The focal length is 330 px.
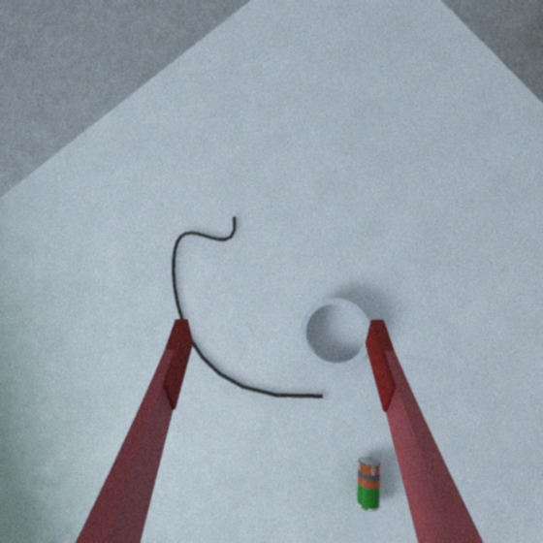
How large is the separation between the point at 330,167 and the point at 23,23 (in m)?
2.55

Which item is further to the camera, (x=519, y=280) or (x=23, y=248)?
(x=23, y=248)

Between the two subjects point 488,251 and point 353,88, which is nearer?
point 488,251

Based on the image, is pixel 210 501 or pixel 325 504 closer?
pixel 325 504

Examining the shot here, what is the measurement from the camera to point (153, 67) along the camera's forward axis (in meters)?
1.65

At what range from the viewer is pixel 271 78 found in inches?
21.11

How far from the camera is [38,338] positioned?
0.59 metres

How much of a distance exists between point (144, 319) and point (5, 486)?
1.250 feet

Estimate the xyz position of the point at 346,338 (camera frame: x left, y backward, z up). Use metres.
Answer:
(-0.102, -0.445, -0.091)

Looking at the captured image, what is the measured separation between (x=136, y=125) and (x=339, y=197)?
0.40 meters

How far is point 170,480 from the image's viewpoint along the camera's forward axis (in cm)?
48.2

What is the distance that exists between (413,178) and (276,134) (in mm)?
218

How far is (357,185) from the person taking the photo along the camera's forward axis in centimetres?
47.2

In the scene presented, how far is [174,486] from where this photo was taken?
48.0cm

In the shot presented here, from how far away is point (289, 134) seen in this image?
0.51 m

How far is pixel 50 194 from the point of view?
0.63 meters

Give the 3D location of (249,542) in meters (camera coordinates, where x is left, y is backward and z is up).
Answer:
(0.029, -0.440, -0.364)
